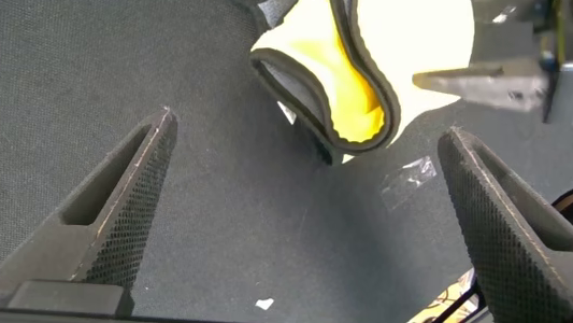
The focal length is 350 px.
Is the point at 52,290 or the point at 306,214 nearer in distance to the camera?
the point at 52,290

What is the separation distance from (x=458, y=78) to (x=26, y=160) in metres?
0.296

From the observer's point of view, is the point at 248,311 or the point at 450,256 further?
the point at 450,256

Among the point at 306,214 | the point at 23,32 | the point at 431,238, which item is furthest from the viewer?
the point at 431,238

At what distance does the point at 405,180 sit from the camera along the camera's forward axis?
33.3 cm

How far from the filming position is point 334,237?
325 mm

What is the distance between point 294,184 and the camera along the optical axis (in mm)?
300

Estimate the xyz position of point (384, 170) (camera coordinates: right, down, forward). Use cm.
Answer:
(8.9, 0.8, 32.3)

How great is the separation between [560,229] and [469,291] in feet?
1.208

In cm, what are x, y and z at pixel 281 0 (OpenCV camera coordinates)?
(-0.4, -11.3, 24.4)

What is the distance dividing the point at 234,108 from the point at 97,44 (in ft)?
0.346

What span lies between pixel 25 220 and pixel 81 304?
241 millimetres

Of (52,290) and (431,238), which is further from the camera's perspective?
(431,238)

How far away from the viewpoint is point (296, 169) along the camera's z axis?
0.297 m

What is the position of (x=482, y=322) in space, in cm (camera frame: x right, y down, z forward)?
(22.7, 18.7, 41.2)

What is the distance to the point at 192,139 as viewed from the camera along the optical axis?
0.266 metres

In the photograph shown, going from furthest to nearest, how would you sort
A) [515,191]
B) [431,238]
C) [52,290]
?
[431,238]
[515,191]
[52,290]

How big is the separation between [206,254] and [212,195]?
53 mm

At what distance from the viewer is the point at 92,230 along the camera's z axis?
7.5cm

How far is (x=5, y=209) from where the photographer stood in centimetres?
23.8

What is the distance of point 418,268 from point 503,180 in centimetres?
29.6

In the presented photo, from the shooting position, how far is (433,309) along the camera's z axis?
0.387 metres

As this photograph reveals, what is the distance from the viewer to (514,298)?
82 mm
